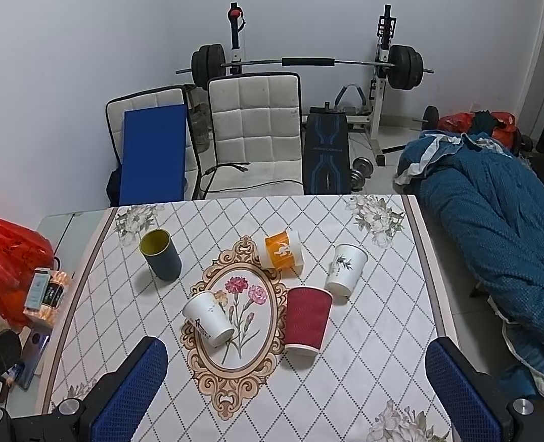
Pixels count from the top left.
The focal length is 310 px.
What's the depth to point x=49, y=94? 869 mm
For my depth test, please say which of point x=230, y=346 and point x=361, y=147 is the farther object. Point x=361, y=147
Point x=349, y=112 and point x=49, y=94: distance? 2155 mm
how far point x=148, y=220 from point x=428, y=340 767 mm
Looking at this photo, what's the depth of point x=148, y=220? 835 mm
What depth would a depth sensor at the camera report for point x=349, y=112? 2411 mm
